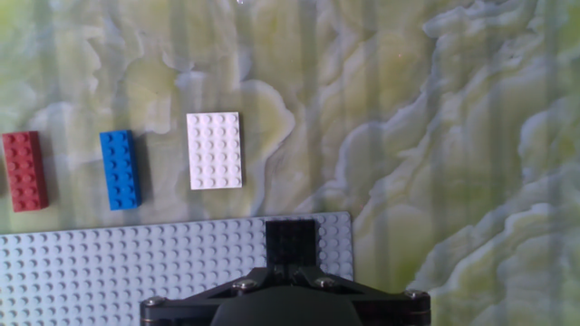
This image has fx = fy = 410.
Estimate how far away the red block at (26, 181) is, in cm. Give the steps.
True size ≈ 4.7 cm
Edges: (20, 131), (30, 210)
Size in pixels = sqrt((30 - 20)^2 + (210 - 131)^2) = 80 px
Distance from the camera = focal length * true size / size in pixels = 410 * 4.7 / 80 = 24.1 cm
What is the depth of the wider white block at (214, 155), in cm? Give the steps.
True size ≈ 4.8 cm
Edges: (212, 113), (217, 188)
Size in pixels = sqrt((217 - 212)^2 + (188 - 113)^2) = 75 px
Distance from the camera = focal length * true size / size in pixels = 410 * 4.8 / 75 = 26.2 cm
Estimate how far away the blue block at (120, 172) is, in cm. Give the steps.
True size ≈ 4.8 cm
Edges: (115, 130), (126, 209)
Size in pixels = sqrt((126 - 115)^2 + (209 - 130)^2) = 80 px
Distance from the camera = focal length * true size / size in pixels = 410 * 4.8 / 80 = 24.6 cm
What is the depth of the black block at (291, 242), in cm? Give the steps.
True size ≈ 3.2 cm
Edges: (267, 244), (316, 241)
Size in pixels = sqrt((316 - 267)^2 + (244 - 241)^2) = 49 px
Distance from the camera = focal length * true size / size in pixels = 410 * 3.2 / 49 = 26.8 cm
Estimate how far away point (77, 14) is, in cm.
24.9
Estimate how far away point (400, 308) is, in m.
0.119
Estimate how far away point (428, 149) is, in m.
0.269
